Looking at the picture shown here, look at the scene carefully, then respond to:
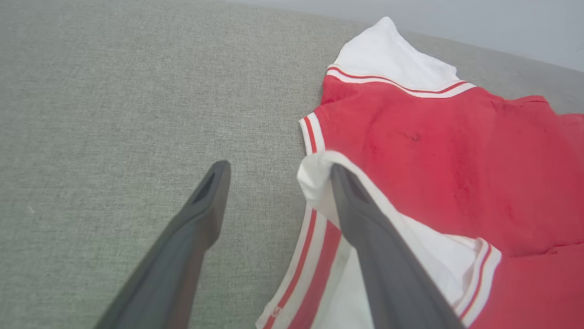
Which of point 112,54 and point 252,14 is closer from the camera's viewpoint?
point 112,54

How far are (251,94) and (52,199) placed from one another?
0.511 ft

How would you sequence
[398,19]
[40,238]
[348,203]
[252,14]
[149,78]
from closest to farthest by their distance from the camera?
[348,203], [40,238], [149,78], [252,14], [398,19]

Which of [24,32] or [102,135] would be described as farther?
[24,32]

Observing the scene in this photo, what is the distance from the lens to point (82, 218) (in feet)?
0.499

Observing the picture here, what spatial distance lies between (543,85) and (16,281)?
0.582m

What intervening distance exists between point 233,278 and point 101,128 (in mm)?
141

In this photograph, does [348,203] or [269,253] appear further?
[269,253]

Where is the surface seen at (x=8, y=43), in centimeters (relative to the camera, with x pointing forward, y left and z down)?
(20.6, 25.2, -10.6)

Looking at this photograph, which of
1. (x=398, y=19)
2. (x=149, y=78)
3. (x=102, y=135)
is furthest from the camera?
(x=398, y=19)

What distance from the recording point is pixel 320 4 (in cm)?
48.2

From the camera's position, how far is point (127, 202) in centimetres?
16.1

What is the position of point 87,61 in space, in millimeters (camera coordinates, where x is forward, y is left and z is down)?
(209, 176, -88)

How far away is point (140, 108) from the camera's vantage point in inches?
7.68

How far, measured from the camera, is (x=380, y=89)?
23.0cm

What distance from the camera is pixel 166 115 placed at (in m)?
0.197

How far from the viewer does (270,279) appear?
0.521ft

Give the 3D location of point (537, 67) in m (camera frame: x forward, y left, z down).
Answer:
(0.380, -0.385, -0.150)

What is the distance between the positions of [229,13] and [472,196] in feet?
1.014

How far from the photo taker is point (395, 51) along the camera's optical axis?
0.287m

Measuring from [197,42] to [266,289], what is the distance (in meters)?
0.229

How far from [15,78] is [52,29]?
0.224 ft

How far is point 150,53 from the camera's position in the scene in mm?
227
